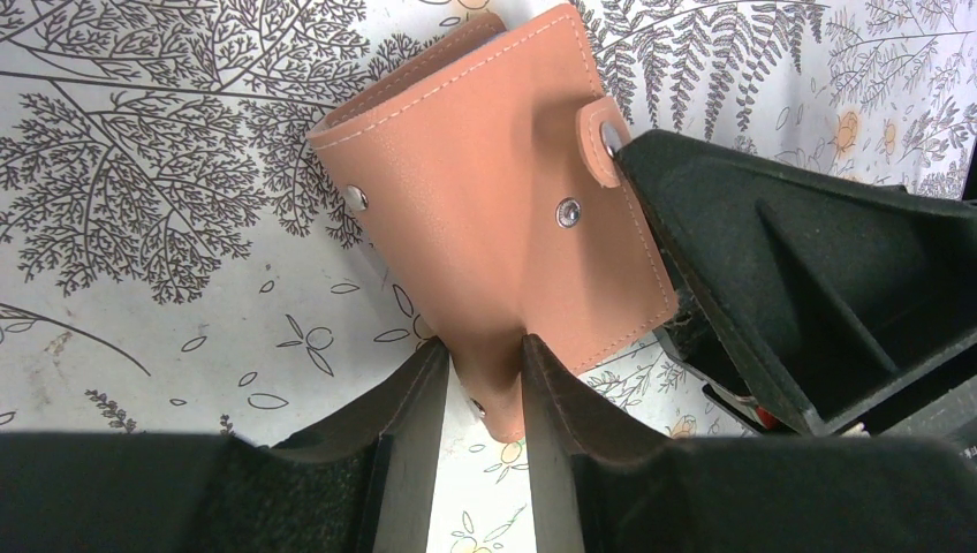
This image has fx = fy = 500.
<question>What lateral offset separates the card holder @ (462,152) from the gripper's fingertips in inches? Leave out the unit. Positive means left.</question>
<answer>0.2</answer>
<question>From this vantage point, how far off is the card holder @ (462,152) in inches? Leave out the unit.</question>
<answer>4.8</answer>
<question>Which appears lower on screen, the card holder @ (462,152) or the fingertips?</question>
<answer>the fingertips</answer>
